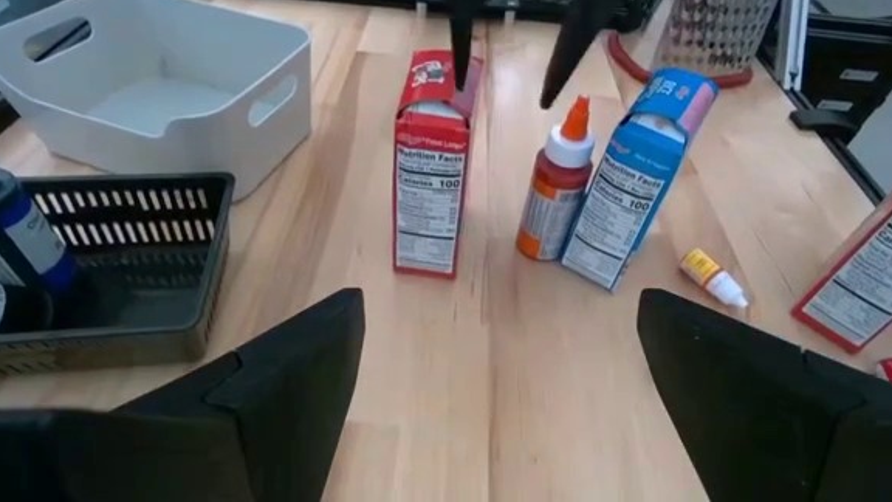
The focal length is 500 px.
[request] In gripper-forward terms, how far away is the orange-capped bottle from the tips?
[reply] 0.20 m
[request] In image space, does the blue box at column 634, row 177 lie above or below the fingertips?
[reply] above
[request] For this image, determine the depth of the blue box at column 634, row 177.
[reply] 0.27 m
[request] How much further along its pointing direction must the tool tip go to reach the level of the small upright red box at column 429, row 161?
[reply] 0.16 m
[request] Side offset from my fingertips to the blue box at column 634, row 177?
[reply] 0.08 m right
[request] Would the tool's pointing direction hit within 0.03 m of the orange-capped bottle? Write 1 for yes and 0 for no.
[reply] 0
